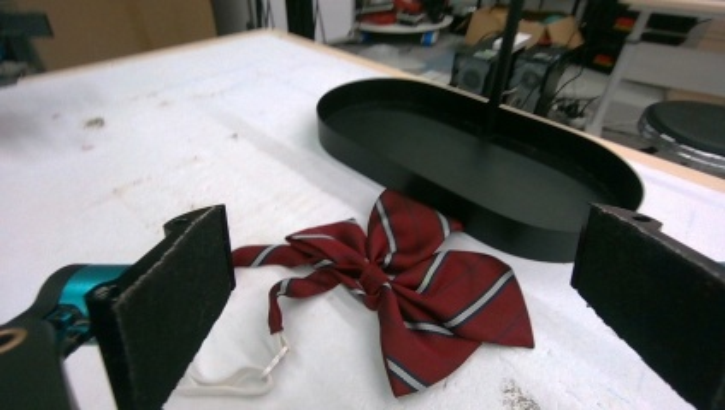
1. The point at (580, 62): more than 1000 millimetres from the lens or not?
yes
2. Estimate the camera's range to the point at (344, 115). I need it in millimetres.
around 410 millimetres
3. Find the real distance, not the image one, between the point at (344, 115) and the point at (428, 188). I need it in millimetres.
around 176 millimetres
